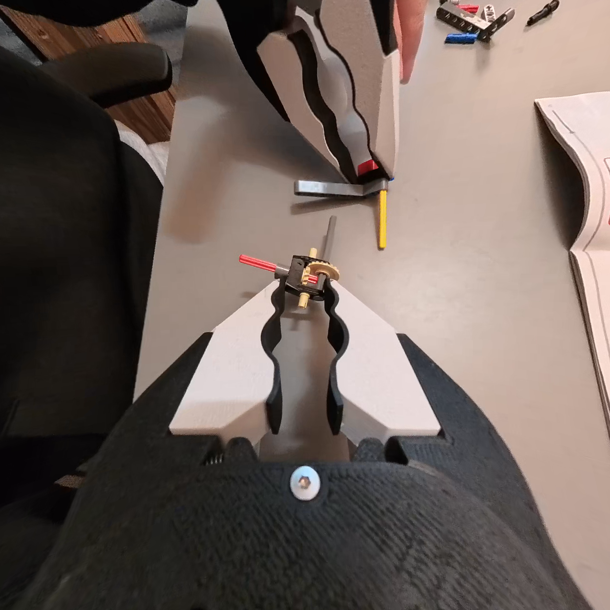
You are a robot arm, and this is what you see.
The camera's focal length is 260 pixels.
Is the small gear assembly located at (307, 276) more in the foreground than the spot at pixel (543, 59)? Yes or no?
yes
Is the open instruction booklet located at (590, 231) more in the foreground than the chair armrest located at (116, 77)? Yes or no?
yes
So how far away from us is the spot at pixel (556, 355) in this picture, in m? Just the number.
0.150
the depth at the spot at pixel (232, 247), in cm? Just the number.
20.1
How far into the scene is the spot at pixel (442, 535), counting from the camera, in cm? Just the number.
4.3
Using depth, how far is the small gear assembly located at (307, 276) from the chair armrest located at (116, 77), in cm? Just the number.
41.3
